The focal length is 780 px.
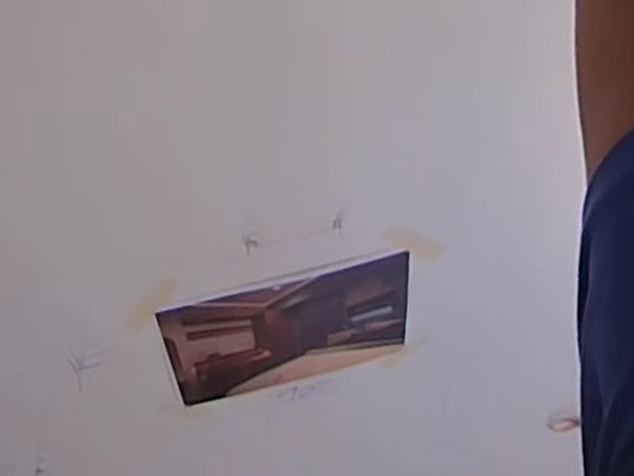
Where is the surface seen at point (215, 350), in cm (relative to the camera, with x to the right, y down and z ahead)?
(-11.9, 13.2, 90.4)

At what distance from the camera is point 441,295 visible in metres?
1.026

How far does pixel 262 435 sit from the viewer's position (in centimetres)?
108.6

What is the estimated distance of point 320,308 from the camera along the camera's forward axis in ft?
2.956

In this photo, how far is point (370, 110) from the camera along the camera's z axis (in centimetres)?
79.4

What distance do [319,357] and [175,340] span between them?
0.196 meters

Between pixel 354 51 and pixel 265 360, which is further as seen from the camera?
pixel 265 360

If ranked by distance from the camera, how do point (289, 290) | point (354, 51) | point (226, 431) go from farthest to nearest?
point (226, 431), point (289, 290), point (354, 51)

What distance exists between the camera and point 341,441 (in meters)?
1.077

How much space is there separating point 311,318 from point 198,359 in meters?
0.142

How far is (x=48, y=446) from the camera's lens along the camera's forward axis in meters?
0.951

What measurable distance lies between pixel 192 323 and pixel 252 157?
20.5cm

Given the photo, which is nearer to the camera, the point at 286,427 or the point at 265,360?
the point at 265,360

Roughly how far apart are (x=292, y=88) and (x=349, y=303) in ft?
0.895

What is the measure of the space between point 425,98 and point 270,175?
0.618 feet

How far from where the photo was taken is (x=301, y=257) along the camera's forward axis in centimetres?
82.1

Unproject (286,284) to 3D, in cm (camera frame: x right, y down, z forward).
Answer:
(-3.3, 5.1, 84.5)

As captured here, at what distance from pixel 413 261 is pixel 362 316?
95 mm

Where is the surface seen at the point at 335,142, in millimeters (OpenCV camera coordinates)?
(19, -98, 791)

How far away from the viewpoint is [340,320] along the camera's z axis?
0.923 m

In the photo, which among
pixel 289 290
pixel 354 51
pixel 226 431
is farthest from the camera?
pixel 226 431

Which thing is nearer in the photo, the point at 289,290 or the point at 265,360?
the point at 289,290

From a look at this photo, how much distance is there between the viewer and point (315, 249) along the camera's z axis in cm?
82.1
